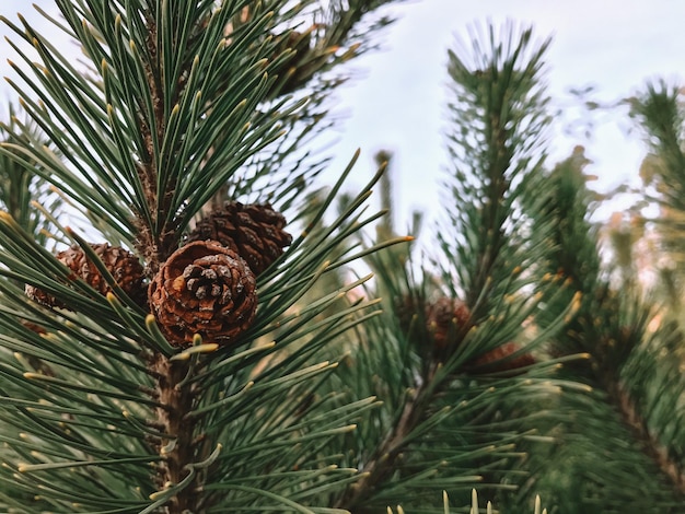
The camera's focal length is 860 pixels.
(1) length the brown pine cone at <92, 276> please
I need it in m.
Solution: 0.046m
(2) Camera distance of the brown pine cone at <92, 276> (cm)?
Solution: 34.0cm
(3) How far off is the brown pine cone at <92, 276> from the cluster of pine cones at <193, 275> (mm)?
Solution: 47mm
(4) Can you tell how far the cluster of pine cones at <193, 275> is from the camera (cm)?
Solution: 32.2cm
